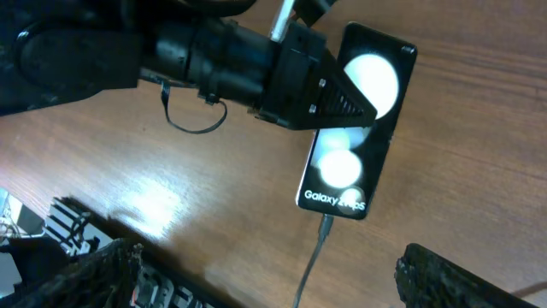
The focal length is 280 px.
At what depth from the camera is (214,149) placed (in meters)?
0.38

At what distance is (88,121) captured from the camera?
491 millimetres

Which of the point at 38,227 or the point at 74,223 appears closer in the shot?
the point at 74,223

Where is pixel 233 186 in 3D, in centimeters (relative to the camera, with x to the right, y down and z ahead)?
(-4.8, 4.2, 36.0)

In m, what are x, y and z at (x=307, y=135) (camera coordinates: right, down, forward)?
(0.043, -0.021, 0.329)

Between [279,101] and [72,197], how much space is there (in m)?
0.47

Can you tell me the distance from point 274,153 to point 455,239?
0.675ft

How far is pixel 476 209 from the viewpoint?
0.837 feet

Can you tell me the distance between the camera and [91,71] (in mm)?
147

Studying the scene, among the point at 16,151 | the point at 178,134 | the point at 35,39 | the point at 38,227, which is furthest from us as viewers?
the point at 16,151

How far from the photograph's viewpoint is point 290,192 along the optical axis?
0.33 m

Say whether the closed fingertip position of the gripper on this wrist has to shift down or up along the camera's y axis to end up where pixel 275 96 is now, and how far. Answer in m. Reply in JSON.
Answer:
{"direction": "up", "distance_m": 0.075}

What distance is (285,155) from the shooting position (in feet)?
1.10

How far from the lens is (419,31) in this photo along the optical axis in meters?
0.29

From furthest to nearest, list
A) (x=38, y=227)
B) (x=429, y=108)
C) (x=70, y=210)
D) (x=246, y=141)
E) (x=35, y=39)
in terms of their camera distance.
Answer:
1. (x=38, y=227)
2. (x=70, y=210)
3. (x=246, y=141)
4. (x=429, y=108)
5. (x=35, y=39)

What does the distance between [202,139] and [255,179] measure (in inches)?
3.98

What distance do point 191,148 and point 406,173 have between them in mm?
277

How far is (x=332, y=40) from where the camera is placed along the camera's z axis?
1.087 feet

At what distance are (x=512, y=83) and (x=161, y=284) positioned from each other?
1.452 feet

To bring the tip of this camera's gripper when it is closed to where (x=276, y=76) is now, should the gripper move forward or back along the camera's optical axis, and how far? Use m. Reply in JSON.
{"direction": "forward", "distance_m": 0.094}

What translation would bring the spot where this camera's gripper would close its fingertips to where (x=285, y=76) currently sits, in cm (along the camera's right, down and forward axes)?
(1.0, -8.8, 9.6)

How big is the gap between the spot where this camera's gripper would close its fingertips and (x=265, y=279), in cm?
26.0

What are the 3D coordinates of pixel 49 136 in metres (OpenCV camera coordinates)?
(-0.430, -0.033, 0.534)

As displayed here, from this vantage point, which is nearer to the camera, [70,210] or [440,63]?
[440,63]

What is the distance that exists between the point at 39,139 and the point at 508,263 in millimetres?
744

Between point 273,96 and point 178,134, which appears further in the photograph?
point 178,134

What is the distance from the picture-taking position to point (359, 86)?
252 mm
